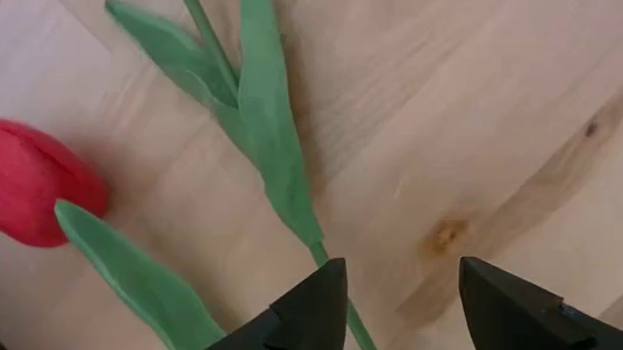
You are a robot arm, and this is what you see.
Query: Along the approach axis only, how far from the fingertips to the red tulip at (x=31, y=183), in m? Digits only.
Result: 0.023
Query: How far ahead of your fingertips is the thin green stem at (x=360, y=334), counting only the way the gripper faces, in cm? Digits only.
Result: 1.5
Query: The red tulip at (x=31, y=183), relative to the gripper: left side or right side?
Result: left
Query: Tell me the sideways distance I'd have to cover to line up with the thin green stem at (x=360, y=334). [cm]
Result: 1.2 left
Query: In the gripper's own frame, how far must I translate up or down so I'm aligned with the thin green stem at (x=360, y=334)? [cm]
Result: 3.2 down
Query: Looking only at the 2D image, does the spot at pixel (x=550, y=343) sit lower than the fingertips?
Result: yes
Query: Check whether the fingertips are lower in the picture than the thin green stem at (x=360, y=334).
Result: no
